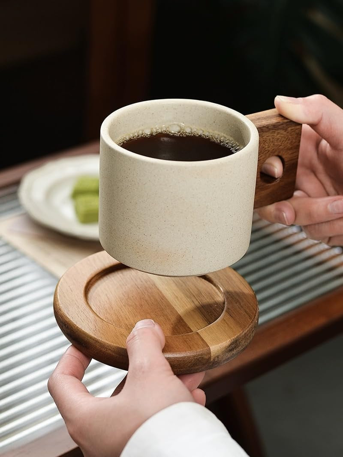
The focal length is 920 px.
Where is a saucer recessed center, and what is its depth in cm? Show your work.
Pixel: (155, 300)
Edges: (86, 292), (224, 308)
Size in the image = √((224 − 86)² + (308 − 292)²) = 139 px
Real size ≈ 8.5 cm
Distance = focal length × real size / size in the image = 920 × 8.5 / 139 = 56.3 cm
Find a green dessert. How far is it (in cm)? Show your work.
Pixel: (86, 198)
Edges: (85, 176), (87, 223)
Size in the image = √((87 − 85)² + (223 − 176)²) = 47 px
Real size ≈ 4.1 cm
Distance = focal length × real size / size in the image = 920 × 4.1 / 47 = 80.3 cm
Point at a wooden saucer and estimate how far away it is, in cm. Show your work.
Pixel: (163, 300)
Edges: (54, 301), (255, 323)
Size in the image = √((255 − 54)² + (323 − 301)²) = 202 px
Real size ≈ 12.1 cm
Distance = focal length × real size / size in the image = 920 × 12.1 / 202 = 55.1 cm
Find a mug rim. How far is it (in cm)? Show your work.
Pixel: (174, 101)
Edges: (100, 131), (258, 132)
Size in the image = √((258 − 100)² + (132 − 131)²) = 158 px
Real size ≈ 8.8 cm
Distance = focal length × real size / size in the image = 920 × 8.8 / 158 = 51.2 cm
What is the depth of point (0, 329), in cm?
63.8
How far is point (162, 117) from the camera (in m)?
0.542
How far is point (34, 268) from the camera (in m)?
0.706
